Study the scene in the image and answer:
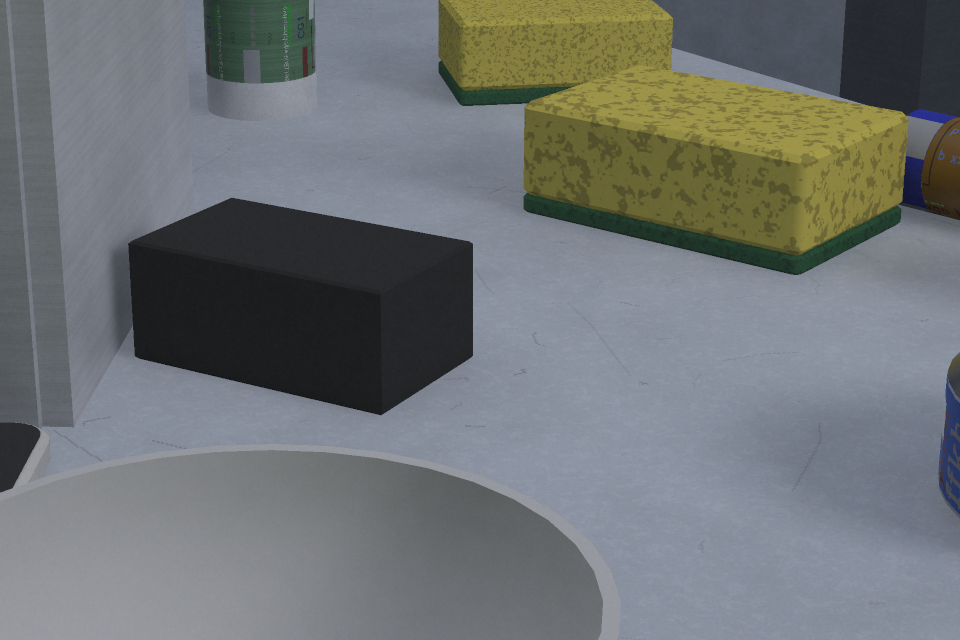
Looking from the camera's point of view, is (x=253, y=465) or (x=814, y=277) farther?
(x=814, y=277)

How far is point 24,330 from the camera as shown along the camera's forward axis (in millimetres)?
510

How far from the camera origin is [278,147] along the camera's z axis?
2.512 ft

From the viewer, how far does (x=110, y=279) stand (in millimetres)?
561

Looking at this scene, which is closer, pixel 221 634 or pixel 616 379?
pixel 221 634

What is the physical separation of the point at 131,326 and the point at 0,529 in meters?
0.21

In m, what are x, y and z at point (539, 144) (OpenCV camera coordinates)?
(0.020, -0.058, 0.680)

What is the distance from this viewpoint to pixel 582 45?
0.82m

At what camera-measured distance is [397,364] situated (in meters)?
0.53

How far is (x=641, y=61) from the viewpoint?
82.9 centimetres

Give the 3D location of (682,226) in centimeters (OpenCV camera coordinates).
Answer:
(6.4, -3.0, 65.4)

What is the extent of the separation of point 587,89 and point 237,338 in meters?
0.20

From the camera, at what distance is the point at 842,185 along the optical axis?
2.104ft

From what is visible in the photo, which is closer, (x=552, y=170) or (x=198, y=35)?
(x=552, y=170)

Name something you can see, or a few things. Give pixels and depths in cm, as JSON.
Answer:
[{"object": "sponge", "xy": [716, 166], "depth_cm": 63.9}]

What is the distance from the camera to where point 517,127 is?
2.603 ft

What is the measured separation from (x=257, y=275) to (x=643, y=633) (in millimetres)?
163

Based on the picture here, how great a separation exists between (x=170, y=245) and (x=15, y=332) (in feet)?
0.19
